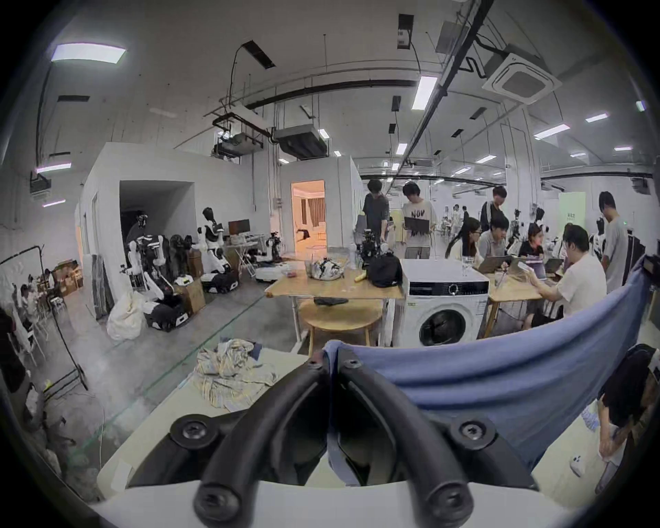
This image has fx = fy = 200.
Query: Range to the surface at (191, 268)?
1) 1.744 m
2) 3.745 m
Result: 2
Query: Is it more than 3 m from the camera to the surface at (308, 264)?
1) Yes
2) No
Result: 2
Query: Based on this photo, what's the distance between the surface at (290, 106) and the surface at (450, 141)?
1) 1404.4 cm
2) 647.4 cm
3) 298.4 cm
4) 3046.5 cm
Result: 2
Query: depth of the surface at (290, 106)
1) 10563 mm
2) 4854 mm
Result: 2
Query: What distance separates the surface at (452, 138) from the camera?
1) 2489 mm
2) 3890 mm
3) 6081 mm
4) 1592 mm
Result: 3
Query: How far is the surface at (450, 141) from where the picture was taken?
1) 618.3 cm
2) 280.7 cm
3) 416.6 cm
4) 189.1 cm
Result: 1
